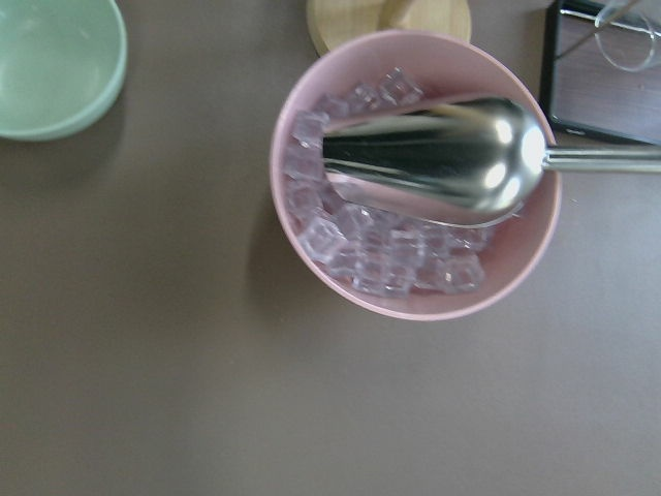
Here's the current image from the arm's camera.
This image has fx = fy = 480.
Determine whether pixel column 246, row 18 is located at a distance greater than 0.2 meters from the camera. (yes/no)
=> yes
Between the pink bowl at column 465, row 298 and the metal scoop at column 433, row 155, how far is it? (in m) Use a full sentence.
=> The distance separating the metal scoop at column 433, row 155 and the pink bowl at column 465, row 298 is roughly 0.10 meters.
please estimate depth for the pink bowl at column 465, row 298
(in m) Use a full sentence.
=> From the lens, the pink bowl at column 465, row 298 is about 0.34 meters away.
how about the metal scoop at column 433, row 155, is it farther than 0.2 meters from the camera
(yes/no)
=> yes
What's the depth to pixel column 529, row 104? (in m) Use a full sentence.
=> In camera coordinates, pixel column 529, row 104 has a depth of 0.34 meters.
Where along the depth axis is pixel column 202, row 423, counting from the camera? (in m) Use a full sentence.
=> Pixel column 202, row 423 appears at a camera distance of 0.35 meters.
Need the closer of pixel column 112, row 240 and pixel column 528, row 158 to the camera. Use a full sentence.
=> Weighing pixel column 112, row 240 against pixel column 528, row 158 for camera distance, the nearer is pixel column 528, row 158.
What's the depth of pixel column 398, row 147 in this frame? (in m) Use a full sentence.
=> Pixel column 398, row 147 appears at a camera distance of 0.31 meters.
